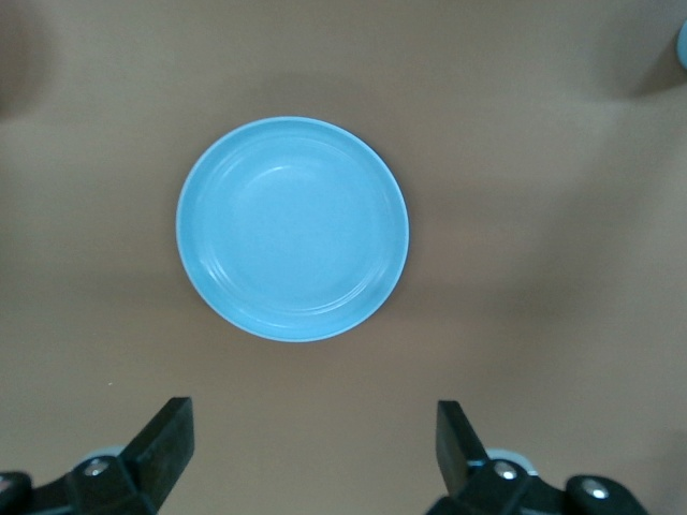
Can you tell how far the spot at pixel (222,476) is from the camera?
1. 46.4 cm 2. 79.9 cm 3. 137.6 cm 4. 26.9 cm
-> 1
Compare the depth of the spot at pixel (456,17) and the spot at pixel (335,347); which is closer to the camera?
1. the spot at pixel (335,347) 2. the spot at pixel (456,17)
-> 2
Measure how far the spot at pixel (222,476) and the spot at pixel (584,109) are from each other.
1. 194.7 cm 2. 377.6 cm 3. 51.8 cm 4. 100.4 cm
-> 3
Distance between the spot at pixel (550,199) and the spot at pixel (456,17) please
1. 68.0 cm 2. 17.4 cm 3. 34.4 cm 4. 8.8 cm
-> 2
